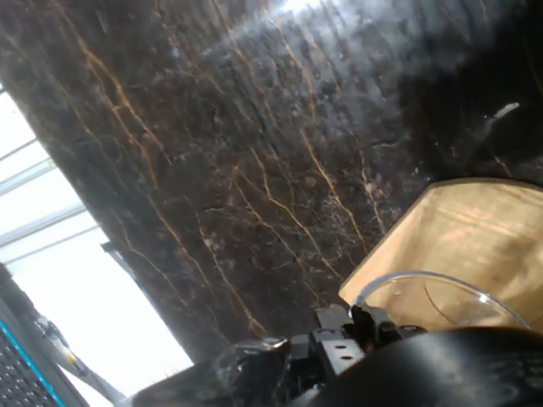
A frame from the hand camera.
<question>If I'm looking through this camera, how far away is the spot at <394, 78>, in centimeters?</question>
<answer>33.1 centimeters</answer>
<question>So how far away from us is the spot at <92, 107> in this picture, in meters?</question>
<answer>0.401 meters</answer>
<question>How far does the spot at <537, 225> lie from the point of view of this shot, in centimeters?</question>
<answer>35.0 centimeters</answer>
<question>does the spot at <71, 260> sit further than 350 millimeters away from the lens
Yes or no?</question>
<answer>yes</answer>
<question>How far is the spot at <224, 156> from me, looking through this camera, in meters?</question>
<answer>0.391 meters</answer>
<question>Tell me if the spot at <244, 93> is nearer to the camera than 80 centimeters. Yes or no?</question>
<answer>yes</answer>
